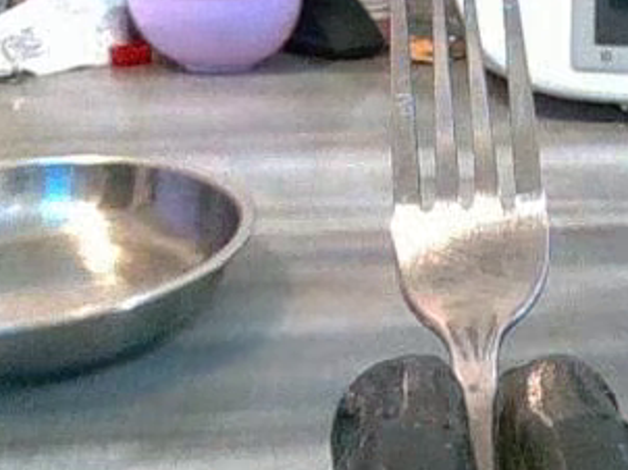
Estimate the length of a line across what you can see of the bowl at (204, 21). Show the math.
True size: about 12.4 cm
Edges: (134, 21), (296, 21)
Apparent size = 296 - 134 = 162 px
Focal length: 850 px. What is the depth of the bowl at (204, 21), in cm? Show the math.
Depth = focal length * true size / apparent size = 850 * 12.4 / 162 = 65.1 cm
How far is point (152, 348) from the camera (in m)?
0.283
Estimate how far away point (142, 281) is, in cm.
31.2
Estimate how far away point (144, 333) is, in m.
0.272
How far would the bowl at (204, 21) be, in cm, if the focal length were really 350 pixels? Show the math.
Depth = focal length * true size / apparent size = 350 * 12.4 / 162 = 26.8 cm
